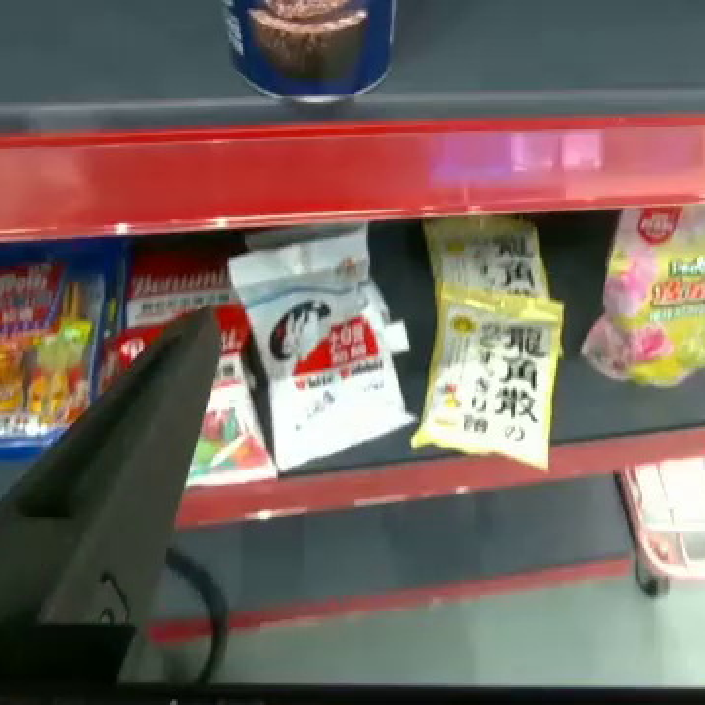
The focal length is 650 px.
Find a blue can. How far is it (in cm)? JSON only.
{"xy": [310, 46], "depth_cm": 22.9}
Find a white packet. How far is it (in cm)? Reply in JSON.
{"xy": [302, 282], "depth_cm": 64.7}
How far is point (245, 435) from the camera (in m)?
0.599
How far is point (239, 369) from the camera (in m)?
0.598
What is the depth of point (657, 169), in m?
0.285
